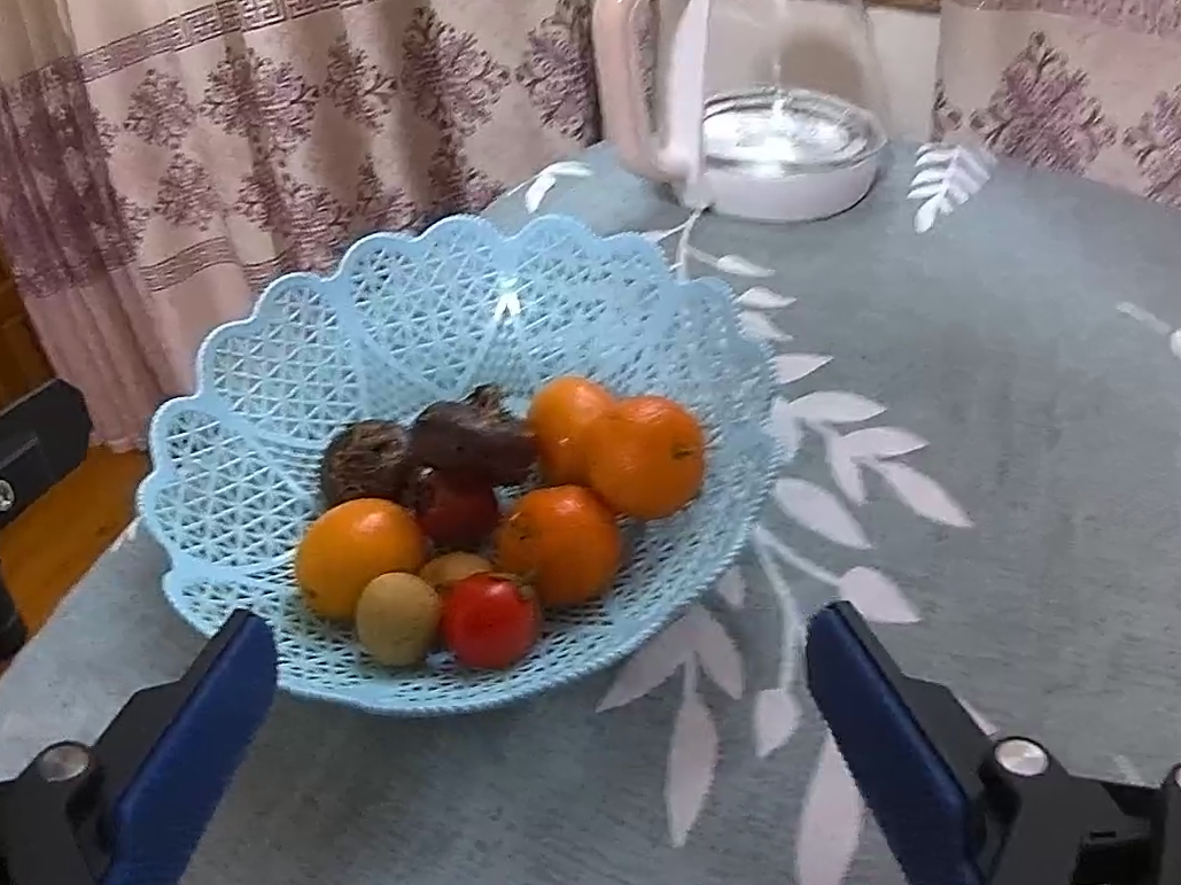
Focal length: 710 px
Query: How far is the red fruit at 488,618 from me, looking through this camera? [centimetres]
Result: 19.1 centimetres
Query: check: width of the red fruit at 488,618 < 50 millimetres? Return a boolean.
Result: True
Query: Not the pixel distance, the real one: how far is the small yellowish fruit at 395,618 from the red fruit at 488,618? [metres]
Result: 0.027 metres
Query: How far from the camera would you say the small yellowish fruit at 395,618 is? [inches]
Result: 7.6 inches
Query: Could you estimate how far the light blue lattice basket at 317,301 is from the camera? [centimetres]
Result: 29.4 centimetres
